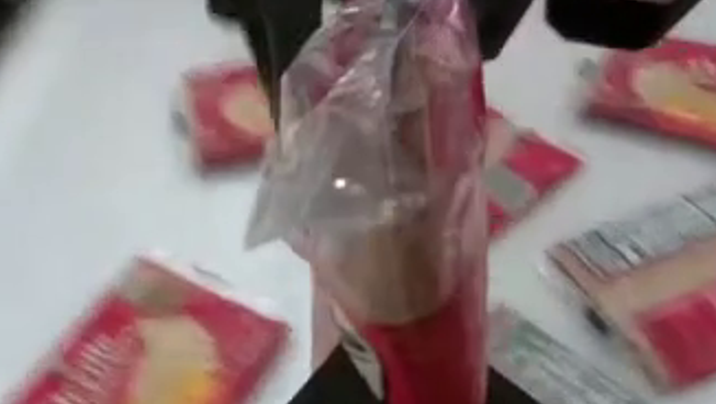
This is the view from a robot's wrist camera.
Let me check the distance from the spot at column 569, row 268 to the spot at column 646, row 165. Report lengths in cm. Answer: 11.3 centimeters
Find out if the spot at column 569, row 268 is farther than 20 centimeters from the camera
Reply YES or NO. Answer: YES
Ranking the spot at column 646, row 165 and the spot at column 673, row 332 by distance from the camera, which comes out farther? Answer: the spot at column 646, row 165
